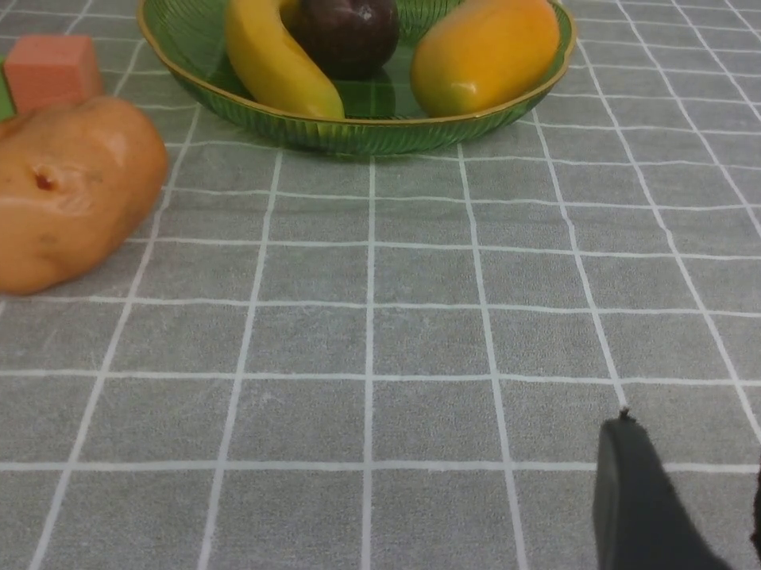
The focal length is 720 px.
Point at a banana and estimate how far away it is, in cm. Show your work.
Location: (283, 78)
Endpoints: (239, 79), (304, 51)
Size in the image = sqrt((304 - 239)^2 + (79 - 51)^2) = 71 px
True size ≈ 4.0 cm
Distance from the camera = focal length * true size / size in the image = 720 * 4.0 / 71 = 40.6 cm
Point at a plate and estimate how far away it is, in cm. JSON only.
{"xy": [385, 128], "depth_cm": 35.4}
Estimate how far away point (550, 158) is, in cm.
39.5
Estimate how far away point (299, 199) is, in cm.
35.3
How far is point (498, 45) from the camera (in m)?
0.39
